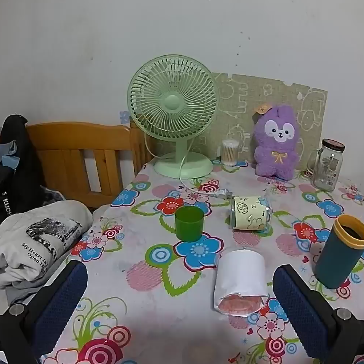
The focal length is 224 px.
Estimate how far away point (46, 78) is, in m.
0.70
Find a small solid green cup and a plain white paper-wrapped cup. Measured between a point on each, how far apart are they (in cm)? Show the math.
Small solid green cup: pixel (189, 223), depth: about 37.4 cm
Plain white paper-wrapped cup: pixel (240, 279), depth: about 24.9 cm
Gap in the image plane: about 7.9 cm
Depth gap = 37.4 - 24.9 = 12.5 cm
Straight-line distance = sqrt(gap in the image plane^2 + depth gap^2) = sqrt(7.9^2 + 12.5^2) = 14.8 cm
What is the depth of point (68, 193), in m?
0.93
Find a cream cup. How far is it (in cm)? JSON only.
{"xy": [249, 213], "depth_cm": 38.3}
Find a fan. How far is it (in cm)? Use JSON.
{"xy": [173, 105], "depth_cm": 47.0}
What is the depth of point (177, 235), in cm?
40.3
